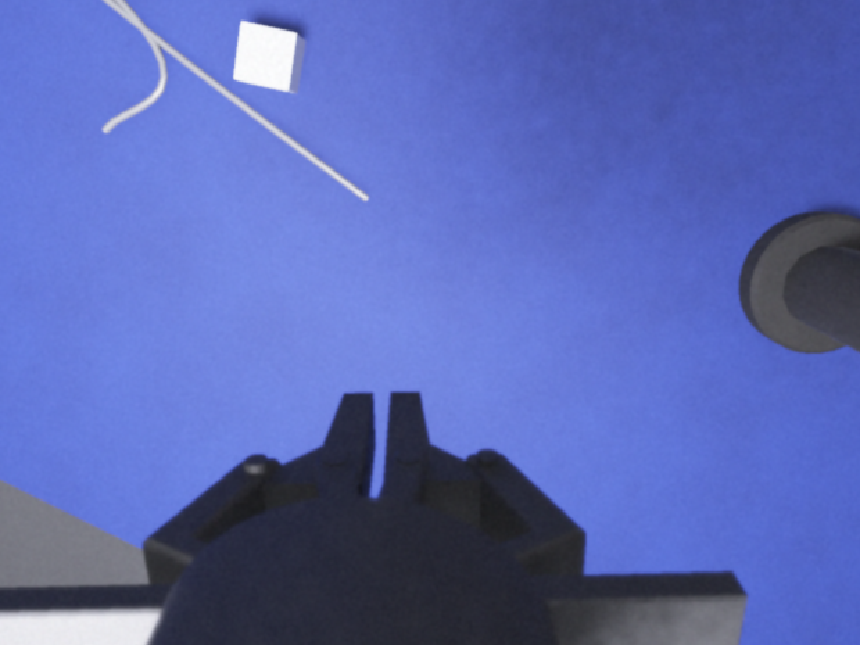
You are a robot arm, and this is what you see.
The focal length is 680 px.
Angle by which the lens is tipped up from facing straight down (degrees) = 15 deg
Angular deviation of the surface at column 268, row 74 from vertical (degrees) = 90 deg
